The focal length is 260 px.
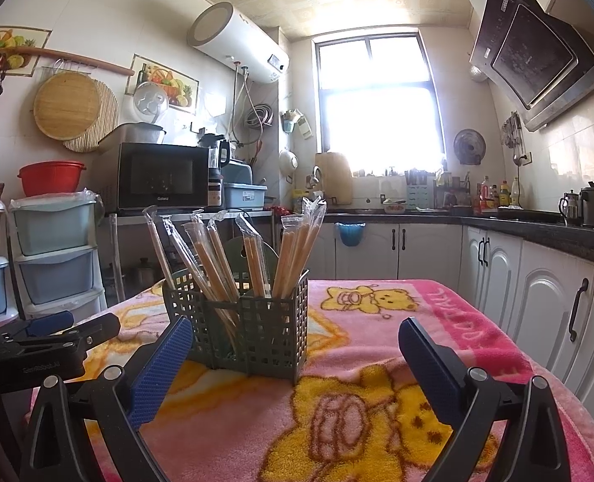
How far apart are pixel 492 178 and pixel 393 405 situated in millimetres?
2127

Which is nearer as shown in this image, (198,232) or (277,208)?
(198,232)

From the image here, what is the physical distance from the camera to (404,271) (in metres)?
1.493

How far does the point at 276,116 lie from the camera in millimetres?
2005

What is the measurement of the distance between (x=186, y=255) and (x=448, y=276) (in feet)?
5.077

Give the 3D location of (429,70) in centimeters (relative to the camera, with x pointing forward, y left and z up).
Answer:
(178.1, -125.2, 162.9)

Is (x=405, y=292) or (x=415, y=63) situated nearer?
(x=405, y=292)

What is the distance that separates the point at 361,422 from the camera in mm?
191

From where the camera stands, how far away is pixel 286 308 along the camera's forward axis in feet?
0.843

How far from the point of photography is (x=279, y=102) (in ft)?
6.616

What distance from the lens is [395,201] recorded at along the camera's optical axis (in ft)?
6.403

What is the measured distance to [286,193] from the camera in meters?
2.178

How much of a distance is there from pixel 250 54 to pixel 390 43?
1545 mm

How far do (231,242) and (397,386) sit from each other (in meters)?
0.281

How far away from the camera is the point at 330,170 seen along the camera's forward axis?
2148 mm

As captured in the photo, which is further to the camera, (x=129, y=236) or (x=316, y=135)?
(x=316, y=135)

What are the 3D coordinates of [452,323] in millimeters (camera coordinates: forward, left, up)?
(373, -273, -143)

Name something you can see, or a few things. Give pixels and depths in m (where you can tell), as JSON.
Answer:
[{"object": "dark grey perforated utensil holder", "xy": [244, 329], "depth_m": 0.272}, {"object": "pink blanket-covered table", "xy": [381, 308], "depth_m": 0.479}, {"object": "dark counter", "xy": [548, 229]}]
